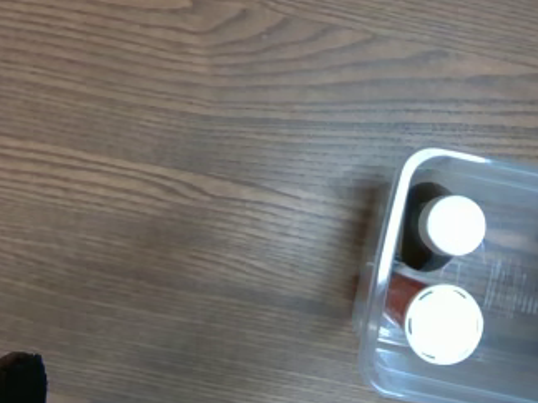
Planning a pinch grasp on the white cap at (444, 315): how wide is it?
about 3.4cm
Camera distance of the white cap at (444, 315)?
about 23.2cm
